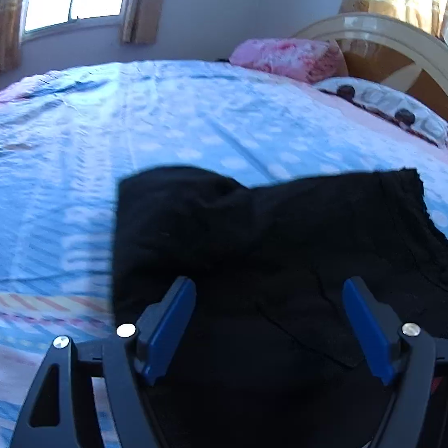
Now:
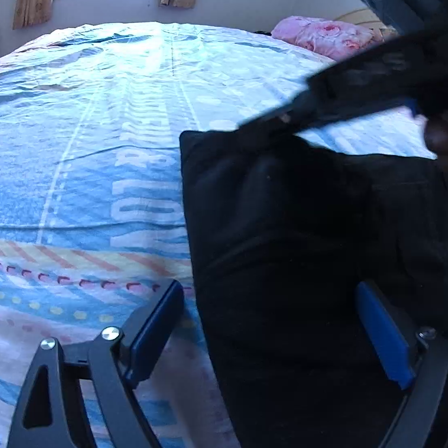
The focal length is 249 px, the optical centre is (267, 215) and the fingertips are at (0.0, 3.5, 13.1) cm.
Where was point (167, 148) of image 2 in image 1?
[108, 202]
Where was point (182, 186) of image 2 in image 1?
[116, 236]
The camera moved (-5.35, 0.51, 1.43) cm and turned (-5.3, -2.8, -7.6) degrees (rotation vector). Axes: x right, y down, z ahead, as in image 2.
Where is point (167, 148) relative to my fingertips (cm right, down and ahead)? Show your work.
Match in image 1: (108, 202)
Lens distortion: too large to triangulate
Depth by eye: about 18.6 cm
Right of the camera: about -8.2 cm
Down from the camera: about -5.5 cm
Offset = (right, down, depth) - fingertips = (-8.2, -5.5, 18.6) - (0.0, 3.5, 13.1) = (-8.2, -9.0, 5.5) cm
Between the fingers? no
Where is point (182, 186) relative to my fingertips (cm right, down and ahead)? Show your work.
Match in image 1: (116, 236)
Lens distortion: too large to triangulate
Depth by eye: about 15.0 cm
Right of the camera: about -5.3 cm
Down from the camera: about -1.8 cm
Offset = (right, down, depth) - fingertips = (-5.3, -1.8, 15.0) - (0.0, 3.5, 13.1) = (-5.3, -5.3, 1.9) cm
Between the fingers? no
